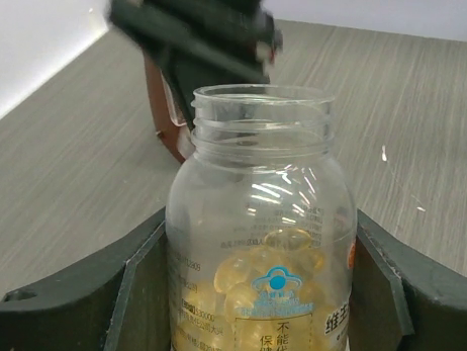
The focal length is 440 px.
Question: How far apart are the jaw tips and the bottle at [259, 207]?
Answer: The bottle is 53 millimetres away.

